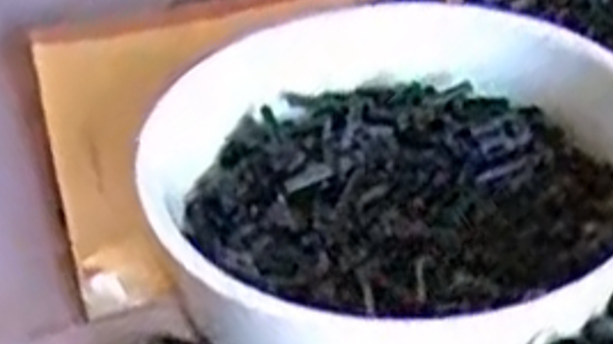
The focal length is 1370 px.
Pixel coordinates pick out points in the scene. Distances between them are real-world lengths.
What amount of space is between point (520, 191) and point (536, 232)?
17 millimetres

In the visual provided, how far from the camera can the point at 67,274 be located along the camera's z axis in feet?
1.467

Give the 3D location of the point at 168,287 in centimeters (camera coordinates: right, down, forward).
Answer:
(-4.3, 3.6, 43.2)

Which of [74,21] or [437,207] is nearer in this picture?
[437,207]

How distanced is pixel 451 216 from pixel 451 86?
67 millimetres

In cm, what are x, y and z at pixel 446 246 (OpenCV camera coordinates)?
(4.4, 2.3, 42.6)

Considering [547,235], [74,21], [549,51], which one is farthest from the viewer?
[74,21]

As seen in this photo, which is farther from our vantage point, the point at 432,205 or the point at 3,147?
the point at 3,147

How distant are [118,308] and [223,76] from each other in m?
0.088

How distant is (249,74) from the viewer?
47.2 centimetres

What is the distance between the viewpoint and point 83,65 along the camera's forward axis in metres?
0.518

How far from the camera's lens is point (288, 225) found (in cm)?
43.5

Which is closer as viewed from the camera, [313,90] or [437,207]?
[437,207]

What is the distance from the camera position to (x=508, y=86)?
485mm

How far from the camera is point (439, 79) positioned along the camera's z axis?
48.5 centimetres

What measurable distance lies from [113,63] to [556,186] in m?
0.175

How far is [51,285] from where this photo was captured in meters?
0.446

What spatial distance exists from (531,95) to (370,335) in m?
0.152

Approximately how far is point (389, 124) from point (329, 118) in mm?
23

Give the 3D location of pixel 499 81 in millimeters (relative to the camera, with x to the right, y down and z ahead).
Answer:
(69, -32, 485)

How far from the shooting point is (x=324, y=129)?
471 mm

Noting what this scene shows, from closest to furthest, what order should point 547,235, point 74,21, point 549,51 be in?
1. point 547,235
2. point 549,51
3. point 74,21
